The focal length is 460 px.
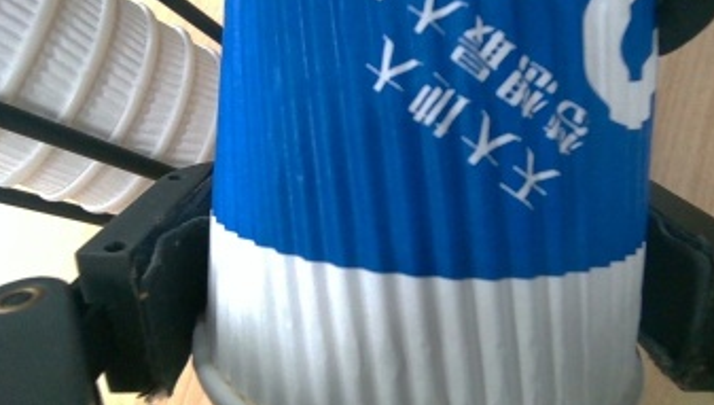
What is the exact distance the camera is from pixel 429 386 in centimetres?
5.4

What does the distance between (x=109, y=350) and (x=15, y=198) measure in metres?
0.138

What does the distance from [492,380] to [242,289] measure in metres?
0.033

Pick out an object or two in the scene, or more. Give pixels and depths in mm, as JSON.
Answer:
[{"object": "cup", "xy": [422, 155], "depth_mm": 50}]

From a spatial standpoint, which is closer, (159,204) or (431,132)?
(431,132)

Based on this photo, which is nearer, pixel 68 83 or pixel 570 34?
pixel 570 34

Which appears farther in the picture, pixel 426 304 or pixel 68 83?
pixel 68 83

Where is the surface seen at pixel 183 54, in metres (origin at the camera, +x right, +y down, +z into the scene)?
(-0.061, -0.052, 0.163)

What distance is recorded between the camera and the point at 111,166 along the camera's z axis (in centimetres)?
15.0

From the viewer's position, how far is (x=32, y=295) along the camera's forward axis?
0.068 m

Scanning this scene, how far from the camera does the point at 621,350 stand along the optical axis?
0.202ft

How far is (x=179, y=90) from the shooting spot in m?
0.158

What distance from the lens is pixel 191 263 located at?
8.2cm

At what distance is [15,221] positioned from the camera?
421 mm

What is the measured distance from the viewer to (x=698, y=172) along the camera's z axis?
0.109m

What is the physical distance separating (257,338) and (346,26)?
0.132 feet

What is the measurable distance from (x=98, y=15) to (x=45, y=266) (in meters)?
0.276

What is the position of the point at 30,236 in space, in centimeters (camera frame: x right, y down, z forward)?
(-26.9, 2.8, 38.7)
